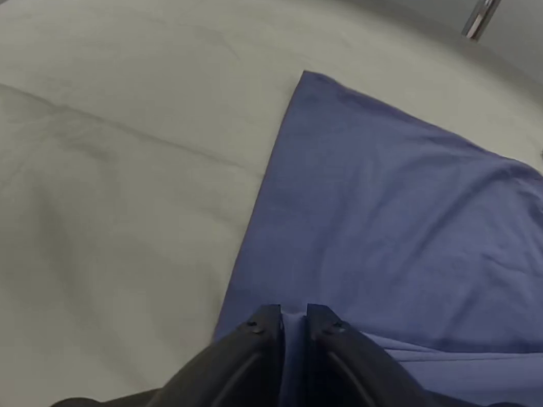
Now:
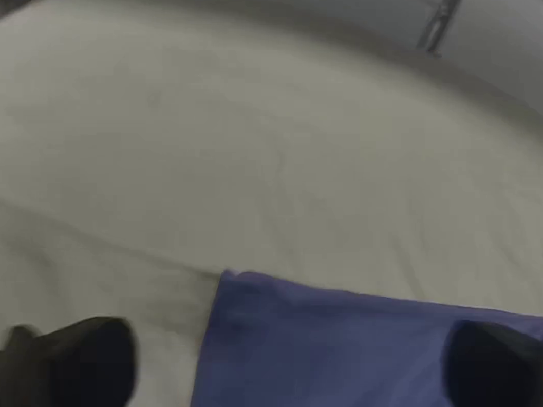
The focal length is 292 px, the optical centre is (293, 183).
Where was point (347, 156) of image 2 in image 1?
[386, 102]
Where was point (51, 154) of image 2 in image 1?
[116, 73]
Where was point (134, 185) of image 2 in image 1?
[194, 99]
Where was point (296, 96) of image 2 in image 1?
[343, 51]
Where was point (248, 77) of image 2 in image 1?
[299, 31]
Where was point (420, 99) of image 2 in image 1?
[457, 72]
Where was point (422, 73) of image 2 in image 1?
[461, 52]
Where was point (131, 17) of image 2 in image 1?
out of view
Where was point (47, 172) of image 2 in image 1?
[112, 86]
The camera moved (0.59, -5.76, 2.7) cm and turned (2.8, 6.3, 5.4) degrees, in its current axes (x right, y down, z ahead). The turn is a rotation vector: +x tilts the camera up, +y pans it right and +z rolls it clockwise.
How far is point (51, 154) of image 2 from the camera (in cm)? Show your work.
Match in image 1: (116, 73)
Lens distortion: too large to triangulate
Depth by eye ≈ 21.3 cm
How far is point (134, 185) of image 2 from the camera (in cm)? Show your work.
Match in image 1: (194, 99)
Lens distortion: too large to triangulate
Depth by eye ≈ 21.9 cm
